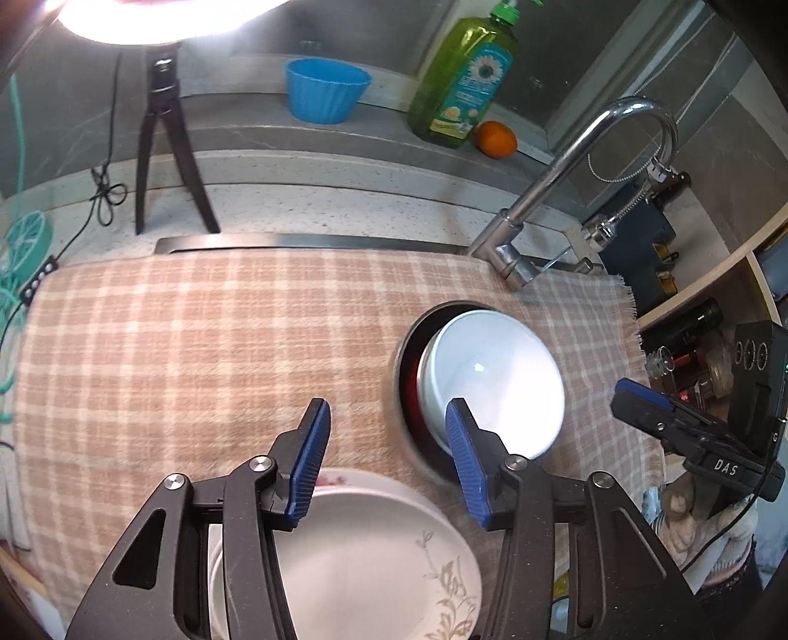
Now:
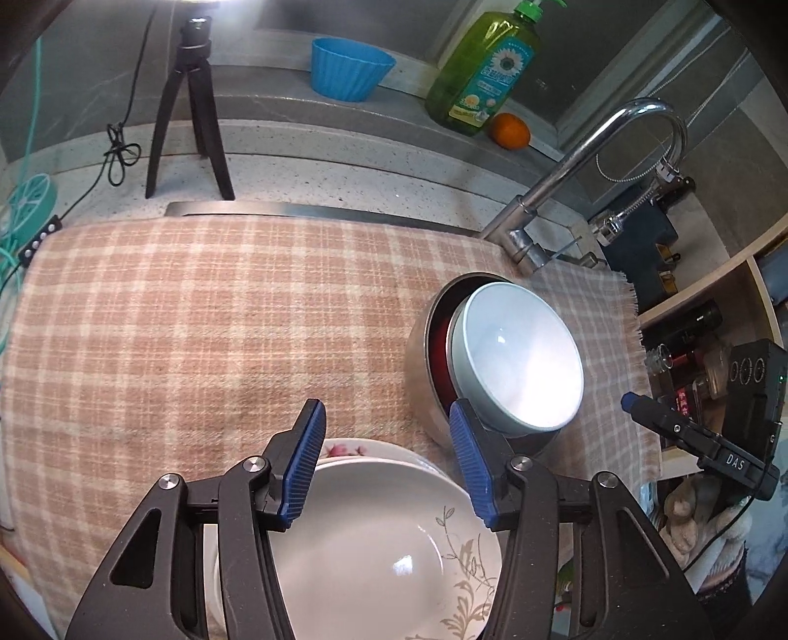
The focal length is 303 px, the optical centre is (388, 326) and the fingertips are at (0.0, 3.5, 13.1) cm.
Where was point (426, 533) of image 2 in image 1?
[406, 556]
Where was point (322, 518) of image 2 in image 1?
[307, 543]
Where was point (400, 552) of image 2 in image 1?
[382, 573]
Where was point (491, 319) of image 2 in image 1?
[466, 349]
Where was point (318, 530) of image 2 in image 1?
[304, 554]
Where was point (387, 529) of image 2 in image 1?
[369, 553]
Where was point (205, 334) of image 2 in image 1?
[195, 371]
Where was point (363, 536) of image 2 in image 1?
[347, 558]
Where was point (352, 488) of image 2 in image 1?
[333, 516]
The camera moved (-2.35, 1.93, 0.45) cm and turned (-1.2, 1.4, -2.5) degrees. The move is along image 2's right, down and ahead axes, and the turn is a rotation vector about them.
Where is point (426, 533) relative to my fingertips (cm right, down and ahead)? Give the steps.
Match in image 1: (406, 556)
Lens distortion: too large to triangulate
Estimated depth: about 17.1 cm
Right of the camera: about 2.6 cm
Down from the camera: about 14.2 cm
From the fingertips = (right, down, depth) - fingertips = (2.6, 14.2, 17.1) - (0.0, 3.5, 13.1) = (2.6, 10.7, 4.0) cm
Between the fingers? no
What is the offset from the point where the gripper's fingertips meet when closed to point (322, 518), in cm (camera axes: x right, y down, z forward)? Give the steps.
Match in image 1: (307, 543)
Lens distortion: too large to triangulate
Estimated depth: about 16.1 cm
Right of the camera: about -4.2 cm
Down from the camera: about 12.2 cm
From the fingertips = (right, down, depth) - fingertips = (-4.2, 12.2, 16.1) - (0.0, 3.5, 13.1) = (-4.2, 8.7, 3.0) cm
Between the fingers? no
